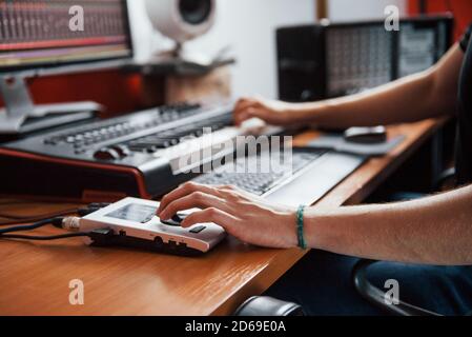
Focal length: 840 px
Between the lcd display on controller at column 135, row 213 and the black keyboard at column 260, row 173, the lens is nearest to the lcd display on controller.
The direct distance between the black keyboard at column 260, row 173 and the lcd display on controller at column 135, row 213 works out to 28.6 cm.
